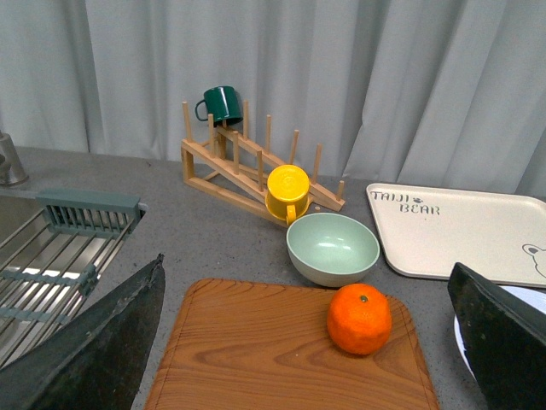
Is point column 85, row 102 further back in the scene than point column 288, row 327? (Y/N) Y
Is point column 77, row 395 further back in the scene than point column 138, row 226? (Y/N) N
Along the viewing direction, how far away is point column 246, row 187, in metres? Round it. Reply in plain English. Point column 246, row 187 is at a depth of 0.62 m.
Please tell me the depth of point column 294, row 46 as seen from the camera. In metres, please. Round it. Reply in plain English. Point column 294, row 46 lies at roughly 0.65 m from the camera.
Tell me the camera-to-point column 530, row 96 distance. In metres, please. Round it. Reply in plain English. Relative to the camera, point column 530, row 96 sits at a depth of 0.65 m.
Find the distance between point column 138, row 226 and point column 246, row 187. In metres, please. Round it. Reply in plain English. The vector from point column 138, row 226 to point column 246, row 187 has a length of 0.20 m.
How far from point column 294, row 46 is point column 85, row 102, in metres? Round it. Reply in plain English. Measured in 3D, the distance from point column 85, row 102 to point column 294, row 46 is 0.49 m.
